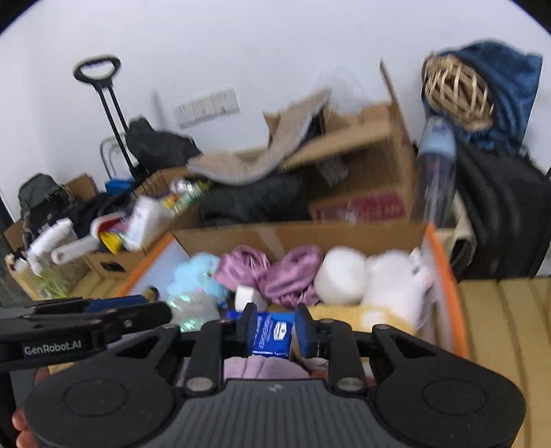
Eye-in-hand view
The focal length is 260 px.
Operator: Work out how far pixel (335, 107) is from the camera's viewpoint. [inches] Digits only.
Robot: 23.8
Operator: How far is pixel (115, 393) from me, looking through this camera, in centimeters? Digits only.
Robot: 4.4
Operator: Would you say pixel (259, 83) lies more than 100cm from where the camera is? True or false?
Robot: False.
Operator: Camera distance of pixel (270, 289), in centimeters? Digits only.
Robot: 26.2
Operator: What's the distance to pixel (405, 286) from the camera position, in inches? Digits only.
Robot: 7.6
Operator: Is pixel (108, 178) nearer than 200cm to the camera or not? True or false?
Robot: True.
